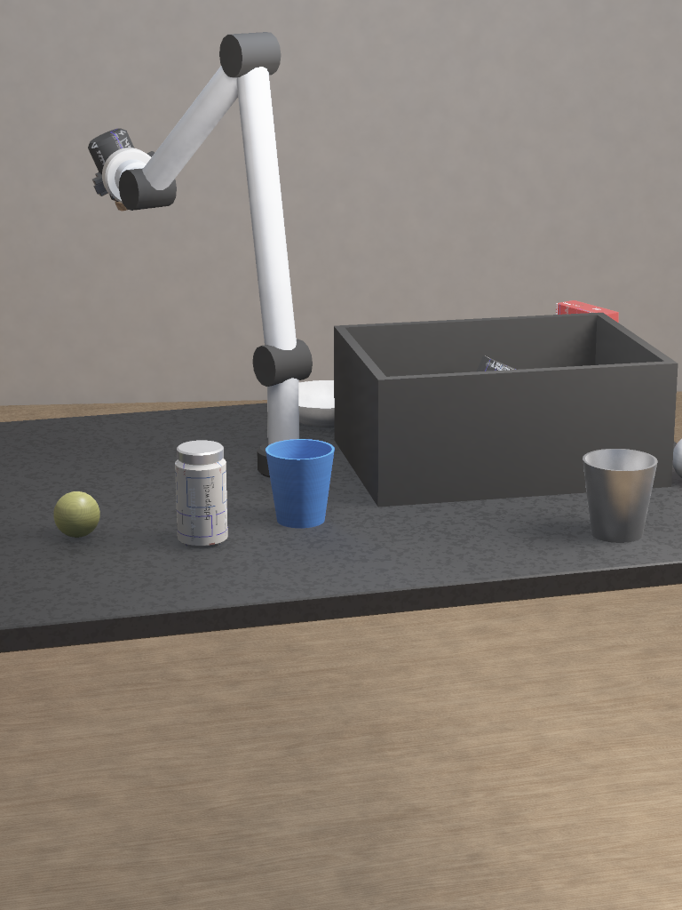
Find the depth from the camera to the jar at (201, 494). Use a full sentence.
From where the picture was taken, the jar at (201, 494) is about 2.18 meters away.
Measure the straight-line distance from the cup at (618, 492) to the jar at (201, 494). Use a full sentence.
Taking depth into account, the cup at (618, 492) and the jar at (201, 494) are 0.50 meters apart.
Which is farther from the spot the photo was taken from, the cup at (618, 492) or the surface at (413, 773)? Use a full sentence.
Checking the cup at (618, 492) against the surface at (413, 773), the farther from the camera turns out to be the surface at (413, 773).
